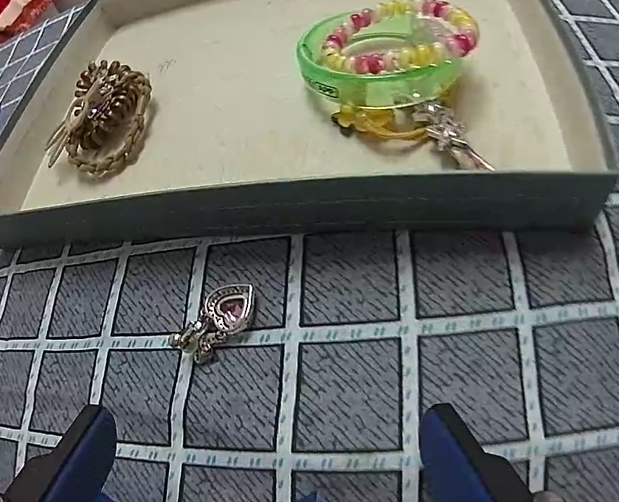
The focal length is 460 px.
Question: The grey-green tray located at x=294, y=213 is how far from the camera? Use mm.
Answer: 160 mm

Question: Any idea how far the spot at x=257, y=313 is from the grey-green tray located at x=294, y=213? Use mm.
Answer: 38 mm

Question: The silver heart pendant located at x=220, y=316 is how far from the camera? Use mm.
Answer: 160 mm

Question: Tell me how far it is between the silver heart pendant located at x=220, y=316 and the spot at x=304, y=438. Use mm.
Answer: 54 mm

